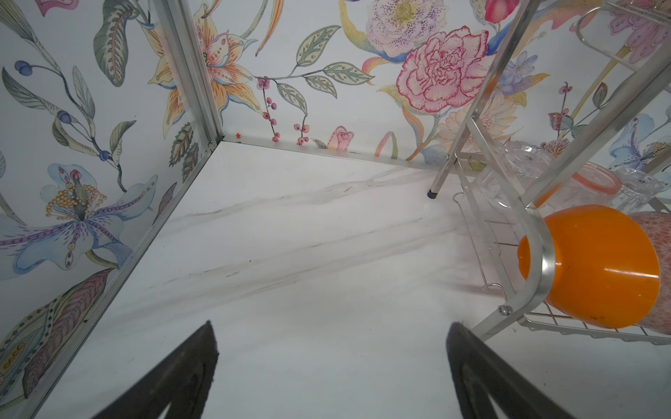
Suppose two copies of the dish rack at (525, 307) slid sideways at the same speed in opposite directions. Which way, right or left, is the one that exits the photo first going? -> Right
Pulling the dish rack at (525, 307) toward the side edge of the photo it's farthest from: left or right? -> Left
